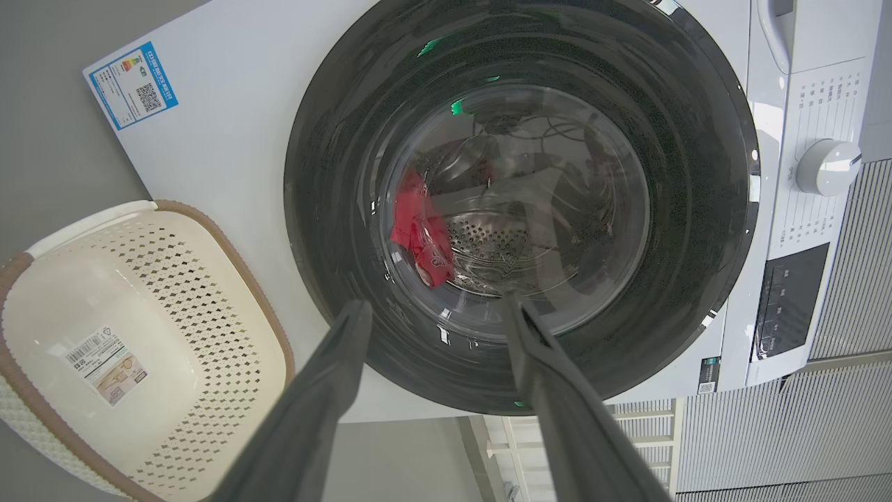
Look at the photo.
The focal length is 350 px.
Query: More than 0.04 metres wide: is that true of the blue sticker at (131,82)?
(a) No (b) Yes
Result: b
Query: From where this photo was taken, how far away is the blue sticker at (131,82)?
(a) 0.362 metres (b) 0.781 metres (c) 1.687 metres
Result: a
